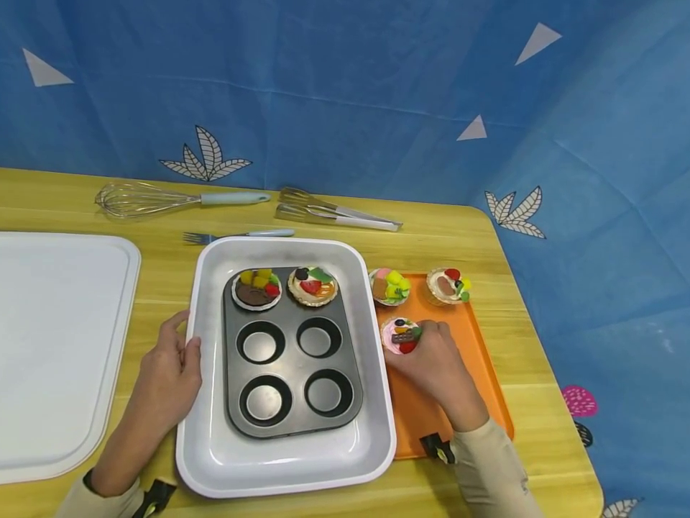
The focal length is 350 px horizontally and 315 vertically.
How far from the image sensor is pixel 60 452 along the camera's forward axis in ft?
1.187

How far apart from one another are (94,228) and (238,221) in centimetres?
23.3

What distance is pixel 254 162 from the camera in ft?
1.996

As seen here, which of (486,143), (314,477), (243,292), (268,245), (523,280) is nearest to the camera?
(314,477)

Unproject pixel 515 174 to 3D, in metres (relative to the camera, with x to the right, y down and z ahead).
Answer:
(0.317, -0.176, 0.687)

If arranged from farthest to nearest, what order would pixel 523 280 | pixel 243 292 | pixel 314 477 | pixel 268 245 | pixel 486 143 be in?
1. pixel 523 280
2. pixel 486 143
3. pixel 268 245
4. pixel 243 292
5. pixel 314 477

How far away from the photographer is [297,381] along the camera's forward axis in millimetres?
471

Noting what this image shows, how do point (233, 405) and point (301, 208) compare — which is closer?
point (233, 405)

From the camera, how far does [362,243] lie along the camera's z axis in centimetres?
66.8

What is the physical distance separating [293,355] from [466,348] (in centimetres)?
29.3

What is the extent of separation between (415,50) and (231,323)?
1.555ft

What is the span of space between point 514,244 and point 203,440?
690mm

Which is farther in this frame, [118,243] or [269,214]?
[269,214]

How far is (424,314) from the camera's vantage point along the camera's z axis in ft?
2.044

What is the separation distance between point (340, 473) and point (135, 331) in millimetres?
338

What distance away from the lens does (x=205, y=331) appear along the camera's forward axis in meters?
0.480

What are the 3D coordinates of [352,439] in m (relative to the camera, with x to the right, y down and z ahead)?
(0.009, 0.263, 0.462)

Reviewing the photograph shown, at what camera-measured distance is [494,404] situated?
0.553m

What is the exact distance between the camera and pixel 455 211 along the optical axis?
775mm

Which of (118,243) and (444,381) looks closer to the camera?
(444,381)

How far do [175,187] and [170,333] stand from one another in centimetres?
34.0

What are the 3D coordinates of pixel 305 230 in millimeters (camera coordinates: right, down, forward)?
(-75, -59, 640)

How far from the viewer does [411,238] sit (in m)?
0.697
